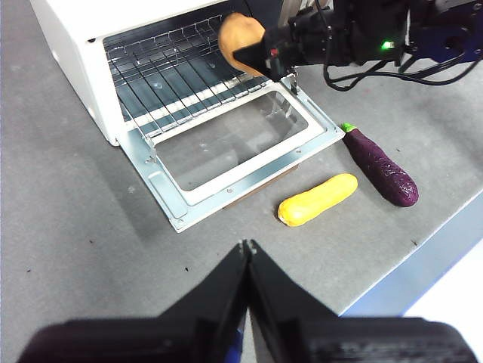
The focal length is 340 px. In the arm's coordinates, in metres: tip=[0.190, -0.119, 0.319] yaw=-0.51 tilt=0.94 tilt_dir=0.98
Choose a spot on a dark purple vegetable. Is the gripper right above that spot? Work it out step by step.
Dark purple vegetable: at (389, 179)
Where the gripper would land: (218, 361)
Error right in the image ~ 0.236 m
Error up in the image ~ 0.232 m
Image right, in the arm's axes = (cos(yaw), sin(yaw)) = (cos(-0.51), sin(-0.51)) = (0.873, -0.488)
Image up, in the arm's axes = (-sin(yaw), cos(yaw)) = (0.488, 0.873)
Move = error right * image right + error up * image up = 0.236 * (0.873, -0.488) + 0.232 * (0.488, 0.873) = (0.319, 0.087) m
New position = tip + move = (0.190, -0.119) + (0.319, 0.087) = (0.509, -0.032) m
Length of the move = sqrt(0.319**2 + 0.087**2) = 0.331 m
Lined up (within 0.02 m)? 0.331 >= 0.02, so no
